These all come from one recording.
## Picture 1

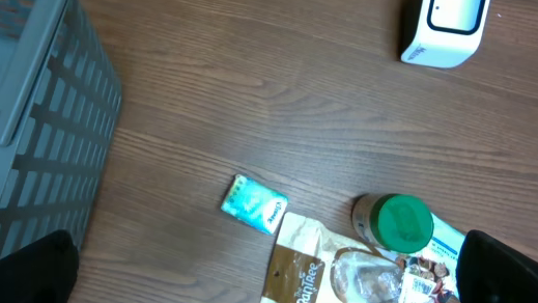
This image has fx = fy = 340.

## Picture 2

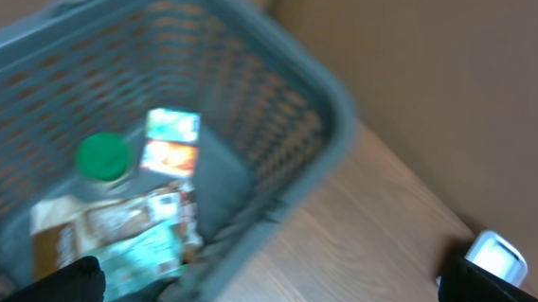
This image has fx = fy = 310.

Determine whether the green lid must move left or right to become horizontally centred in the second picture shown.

right

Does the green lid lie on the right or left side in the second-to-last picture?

right

